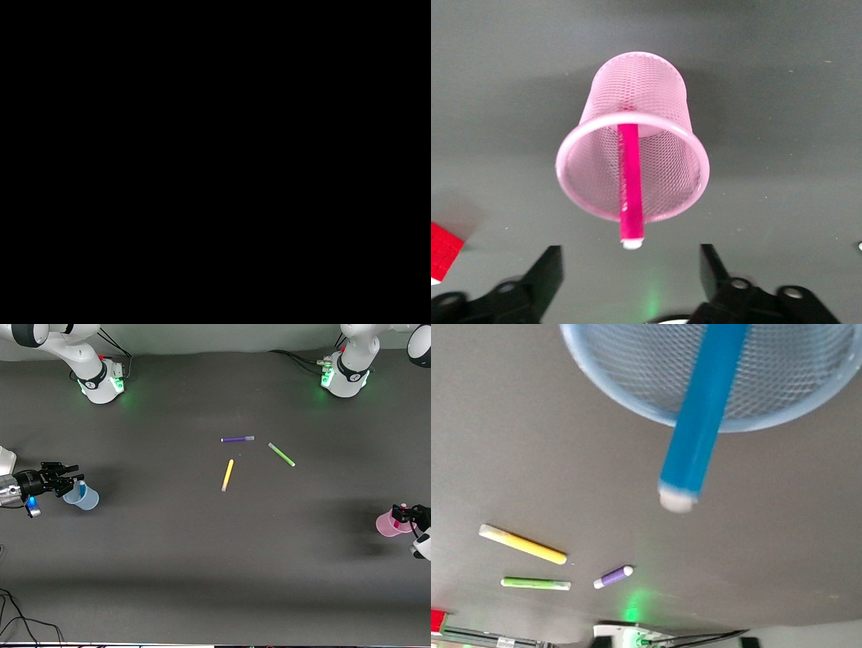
the blue marker at (715, 373) z-depth	135 mm.
the blue cup at (612, 339) depth estimate	154 mm.
the surface at (534, 545) distance to camera	634 mm.
depth to the surface at (614, 577)	718 mm.
line length the blue cup at (612, 339) to the blue marker at (715, 373)	40 mm.
distance from camera to the surface at (558, 407)	340 mm.
camera distance difference the surface at (559, 420) vs the surface at (804, 366)	196 mm.
